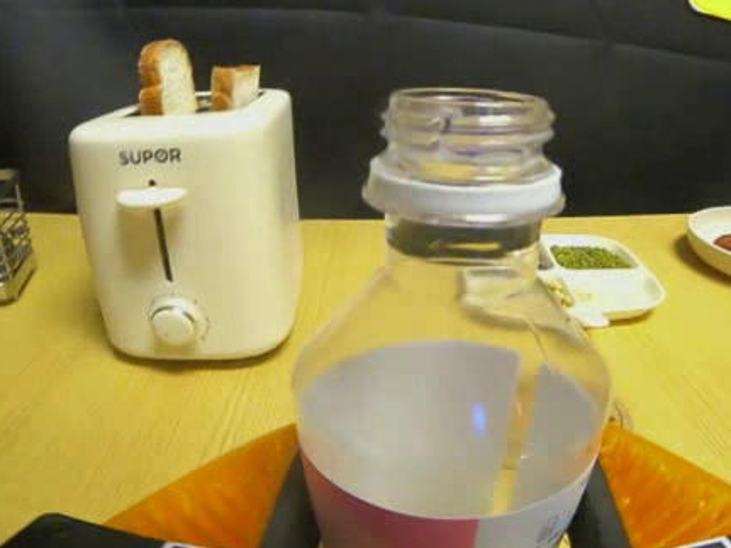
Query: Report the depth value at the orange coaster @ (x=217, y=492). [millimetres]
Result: 110 millimetres
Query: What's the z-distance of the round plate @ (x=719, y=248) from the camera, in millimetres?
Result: 423 millimetres
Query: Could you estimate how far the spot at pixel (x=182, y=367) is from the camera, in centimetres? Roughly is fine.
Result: 32 centimetres
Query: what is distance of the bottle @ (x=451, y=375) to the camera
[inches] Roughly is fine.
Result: 4 inches
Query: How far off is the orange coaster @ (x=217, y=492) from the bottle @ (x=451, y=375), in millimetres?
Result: 63 millimetres
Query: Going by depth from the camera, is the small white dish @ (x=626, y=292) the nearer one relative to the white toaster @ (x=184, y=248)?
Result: no
